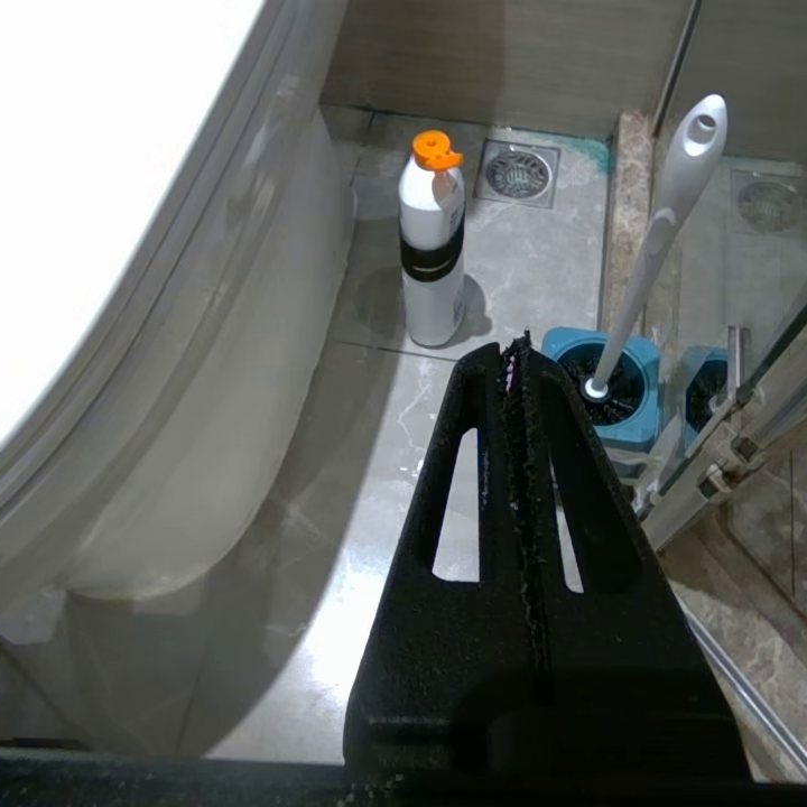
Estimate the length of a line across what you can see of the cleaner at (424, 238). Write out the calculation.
Actual size ≈ 5.9 cm
Opposite edges: (399, 238), (464, 238)
Size in the image = 464 − 399 = 65 px
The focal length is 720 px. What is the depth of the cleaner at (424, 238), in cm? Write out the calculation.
Depth = focal length × actual size / size in the image = 720 × 5.9 / 65 = 65.4 cm
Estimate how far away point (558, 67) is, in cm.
83.7
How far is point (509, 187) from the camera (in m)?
0.90
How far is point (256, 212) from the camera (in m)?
0.43
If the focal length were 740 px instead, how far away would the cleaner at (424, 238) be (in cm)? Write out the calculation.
Depth = focal length × actual size / size in the image = 740 × 5.9 / 65 = 67.2 cm
